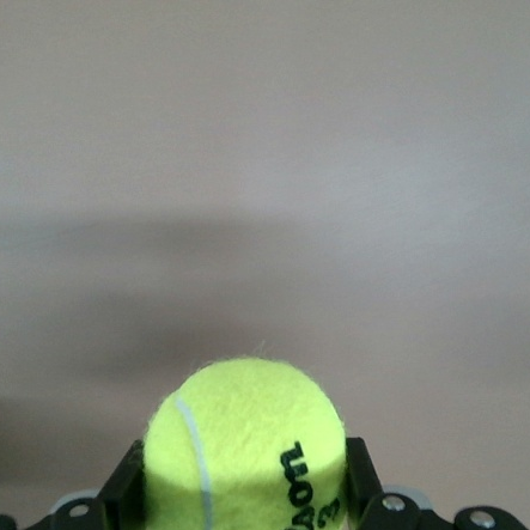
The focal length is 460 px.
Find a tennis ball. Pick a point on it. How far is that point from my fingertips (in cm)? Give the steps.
Where the fingertips would meet: at (248, 457), depth ≈ 16.4 cm
Tennis ball: at (245, 443), depth ≈ 12.2 cm
Forward = object depth − fingertip depth = 12.2 − 16.4 = -4.2 cm
Right of the fingertips ≈ 0.2 cm
Down from the fingertips ≈ -1.9 cm
Distance = √(forward² + right² + down²) = √((-4.2)² + 0.2² + (-1.9)²) = 4.6 cm
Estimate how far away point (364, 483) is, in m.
0.125
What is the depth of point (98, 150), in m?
0.357
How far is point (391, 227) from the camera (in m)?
0.362
